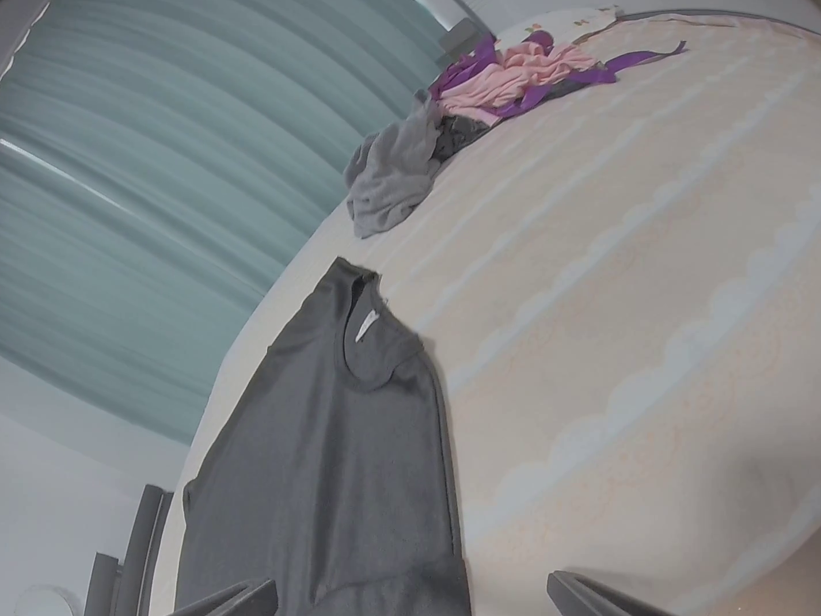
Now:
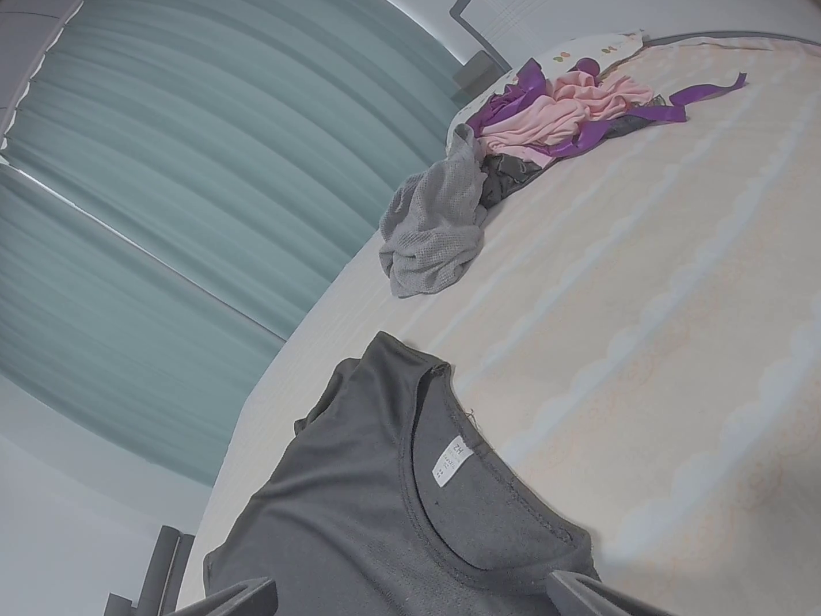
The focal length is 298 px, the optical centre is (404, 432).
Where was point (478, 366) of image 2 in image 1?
[405, 277]
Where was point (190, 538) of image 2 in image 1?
[171, 494]
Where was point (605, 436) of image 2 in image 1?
[475, 301]
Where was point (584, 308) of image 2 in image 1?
[481, 226]
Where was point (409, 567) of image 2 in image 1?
[339, 419]
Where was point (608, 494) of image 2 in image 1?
[470, 335]
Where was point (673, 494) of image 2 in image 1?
[512, 325]
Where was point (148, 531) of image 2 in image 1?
[132, 491]
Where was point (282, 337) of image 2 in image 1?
[260, 290]
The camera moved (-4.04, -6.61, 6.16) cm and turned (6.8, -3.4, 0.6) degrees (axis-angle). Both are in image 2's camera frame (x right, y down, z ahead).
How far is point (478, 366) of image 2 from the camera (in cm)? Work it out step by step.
Same point in image 1: (405, 277)
Lens distortion: too large to triangulate
Depth by eye ≈ 22.1 cm
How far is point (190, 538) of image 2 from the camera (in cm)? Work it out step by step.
Same point in image 1: (171, 494)
Lens distortion: too large to triangulate
Depth by eye ≈ 192.9 cm
